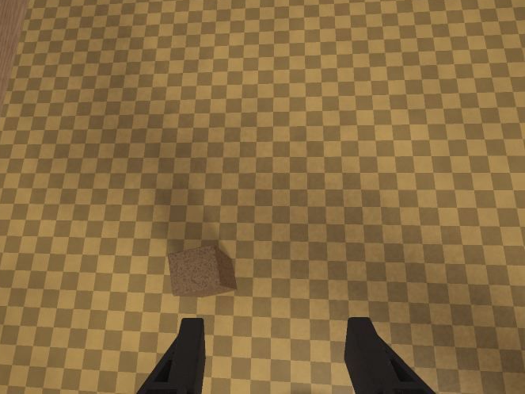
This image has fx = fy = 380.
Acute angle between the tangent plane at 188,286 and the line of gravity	89°
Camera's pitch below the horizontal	74°
